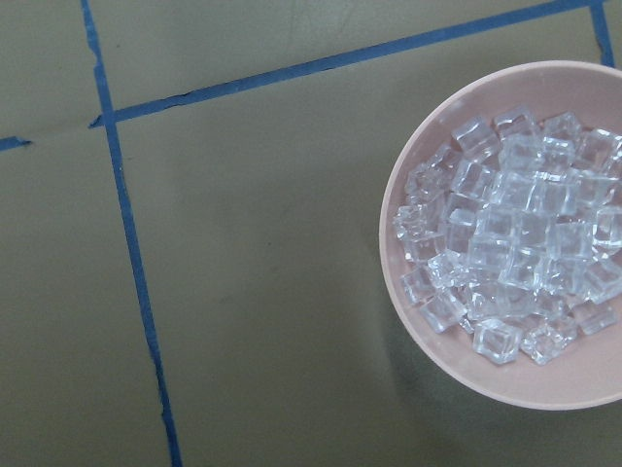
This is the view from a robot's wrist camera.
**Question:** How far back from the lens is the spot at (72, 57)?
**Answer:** 0.386 m

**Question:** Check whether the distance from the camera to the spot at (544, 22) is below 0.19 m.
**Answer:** no

